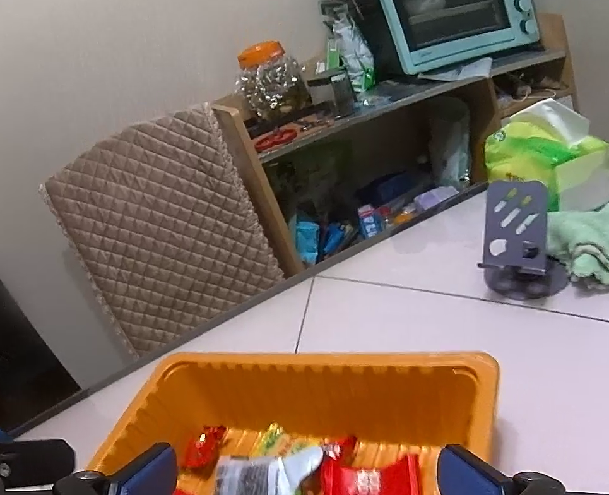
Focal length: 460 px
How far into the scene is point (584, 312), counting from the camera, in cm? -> 35.3
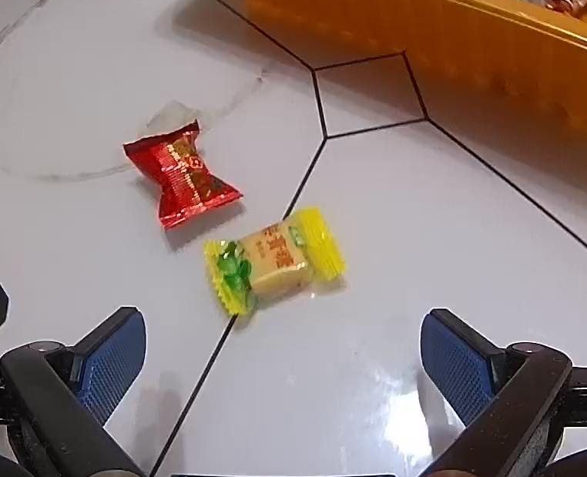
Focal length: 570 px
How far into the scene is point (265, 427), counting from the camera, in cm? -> 18.6
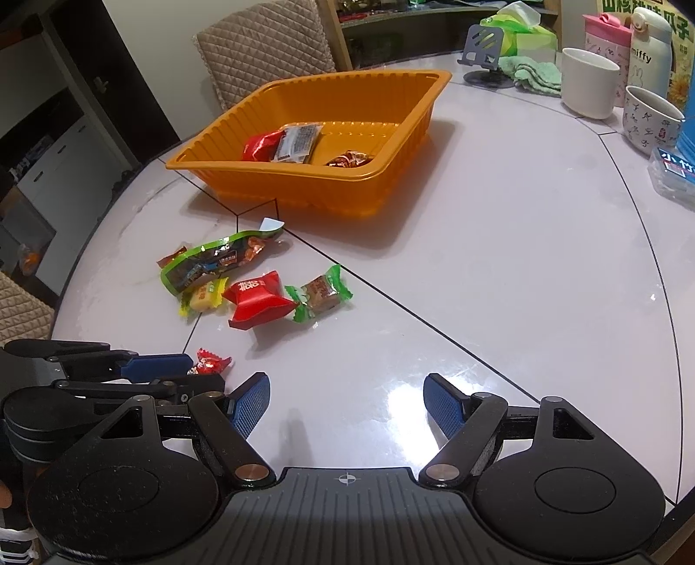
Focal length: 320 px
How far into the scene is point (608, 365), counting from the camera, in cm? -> 15.5
